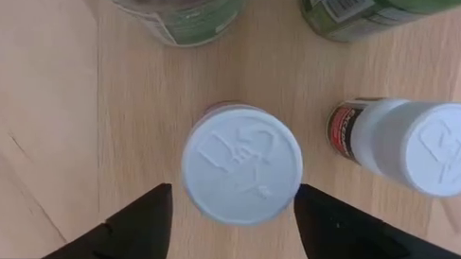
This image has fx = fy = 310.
Question: If the white cap at pixel <242, 158> and the green-capped bottle at pixel <356, 2> traded places, would the white cap at pixel <242, 158> end up to the right or left of the green-capped bottle at pixel <356, 2>?
Answer: Right.

Question: From the viewpoint of someone looking out from the camera, is the green-capped bottle at pixel <356, 2> on their left or right?
Answer: Right.

